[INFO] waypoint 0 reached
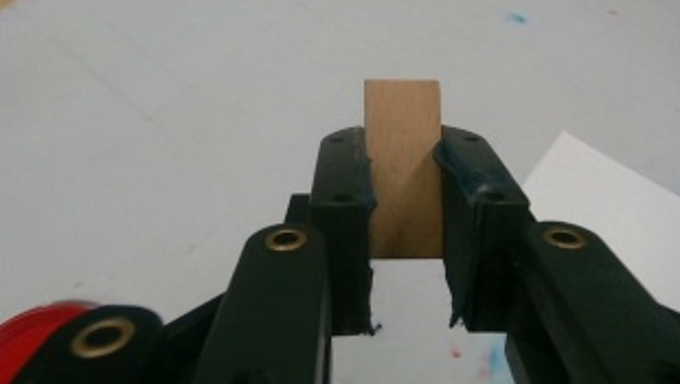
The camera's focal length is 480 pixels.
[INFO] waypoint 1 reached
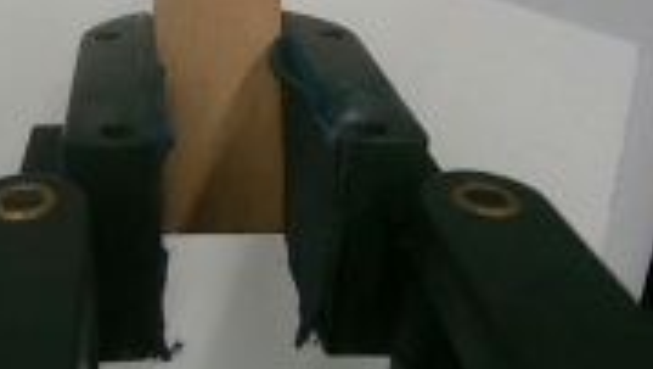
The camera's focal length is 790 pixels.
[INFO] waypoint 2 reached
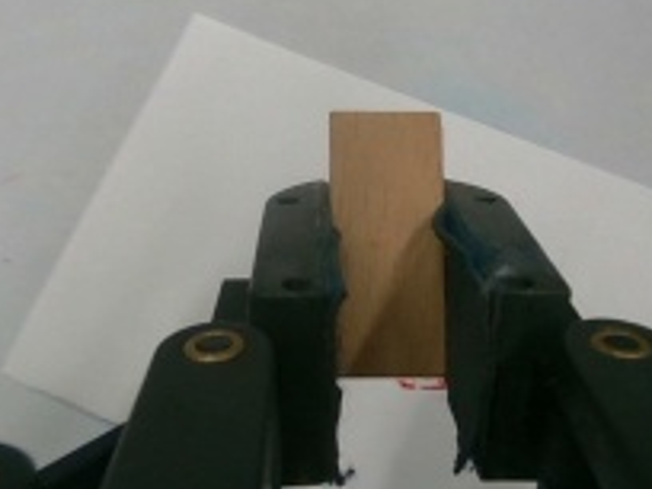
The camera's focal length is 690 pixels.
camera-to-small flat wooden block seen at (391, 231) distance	0.10 meters
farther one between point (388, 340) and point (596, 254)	point (596, 254)
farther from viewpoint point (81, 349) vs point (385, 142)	point (81, 349)
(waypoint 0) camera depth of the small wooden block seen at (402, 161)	0.10 meters
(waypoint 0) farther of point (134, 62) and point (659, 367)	point (134, 62)
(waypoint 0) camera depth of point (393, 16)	0.30 meters
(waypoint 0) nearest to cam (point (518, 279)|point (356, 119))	point (518, 279)
